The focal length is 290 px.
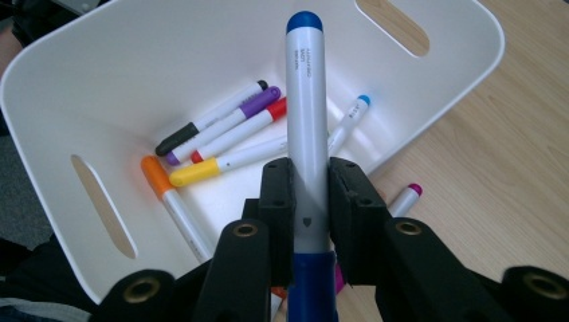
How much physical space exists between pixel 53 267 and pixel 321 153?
38.4 centimetres

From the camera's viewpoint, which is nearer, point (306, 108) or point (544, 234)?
point (306, 108)

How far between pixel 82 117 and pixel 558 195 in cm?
42.1

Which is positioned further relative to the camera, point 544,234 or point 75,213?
point 544,234

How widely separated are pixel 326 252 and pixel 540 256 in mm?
270

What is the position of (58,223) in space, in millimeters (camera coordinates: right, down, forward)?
(-105, 29, 135)

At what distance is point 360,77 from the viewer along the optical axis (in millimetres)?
292

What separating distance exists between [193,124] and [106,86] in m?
0.09

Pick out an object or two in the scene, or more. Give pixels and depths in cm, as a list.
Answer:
- blue marker (306, 114): 11.2 cm

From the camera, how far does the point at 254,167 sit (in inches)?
11.39

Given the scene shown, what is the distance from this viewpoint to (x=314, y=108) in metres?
0.11

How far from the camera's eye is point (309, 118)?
111mm

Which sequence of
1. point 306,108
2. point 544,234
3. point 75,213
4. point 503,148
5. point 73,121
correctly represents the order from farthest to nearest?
1. point 503,148
2. point 544,234
3. point 73,121
4. point 75,213
5. point 306,108

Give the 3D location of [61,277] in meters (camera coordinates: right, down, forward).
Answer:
(-0.255, 0.133, 0.331)

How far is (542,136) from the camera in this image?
299 mm

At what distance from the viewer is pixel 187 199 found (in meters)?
0.28

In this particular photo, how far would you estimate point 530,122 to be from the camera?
30.4cm

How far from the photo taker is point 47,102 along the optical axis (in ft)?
0.61
